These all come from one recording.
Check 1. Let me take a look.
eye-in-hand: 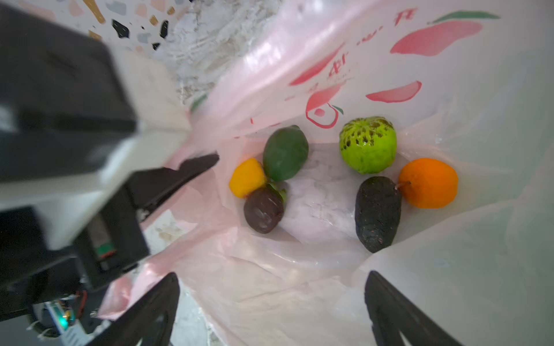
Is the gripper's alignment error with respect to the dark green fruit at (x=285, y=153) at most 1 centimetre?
nope
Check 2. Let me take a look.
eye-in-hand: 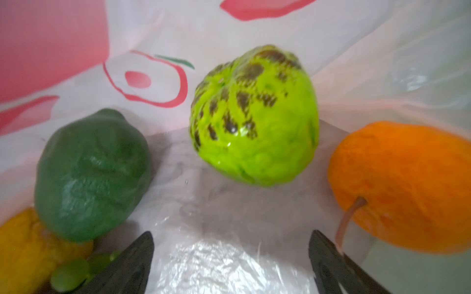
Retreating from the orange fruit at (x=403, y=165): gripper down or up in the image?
down
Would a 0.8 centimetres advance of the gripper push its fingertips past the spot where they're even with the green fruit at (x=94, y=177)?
nope
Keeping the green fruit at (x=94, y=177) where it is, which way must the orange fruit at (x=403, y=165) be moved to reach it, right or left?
left
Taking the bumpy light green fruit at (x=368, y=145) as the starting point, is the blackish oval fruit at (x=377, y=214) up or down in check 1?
down
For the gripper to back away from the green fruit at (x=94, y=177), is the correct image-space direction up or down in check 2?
down
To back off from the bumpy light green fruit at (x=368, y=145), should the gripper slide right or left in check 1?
left
